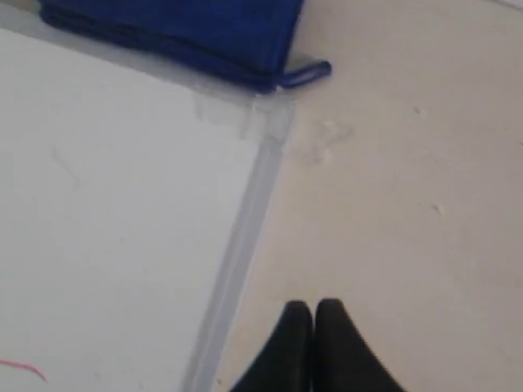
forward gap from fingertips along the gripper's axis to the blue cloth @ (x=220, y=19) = 21 cm
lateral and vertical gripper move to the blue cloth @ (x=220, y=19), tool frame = Left: 5 cm, up: 6 cm
